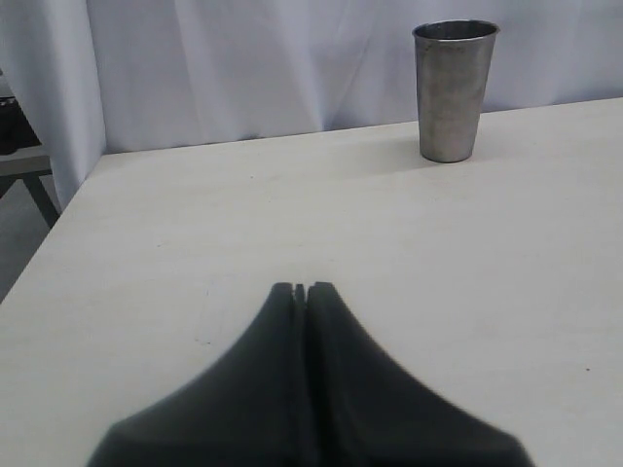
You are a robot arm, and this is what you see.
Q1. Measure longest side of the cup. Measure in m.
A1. around 0.158m

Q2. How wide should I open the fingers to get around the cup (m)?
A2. Roughly 0.072m.

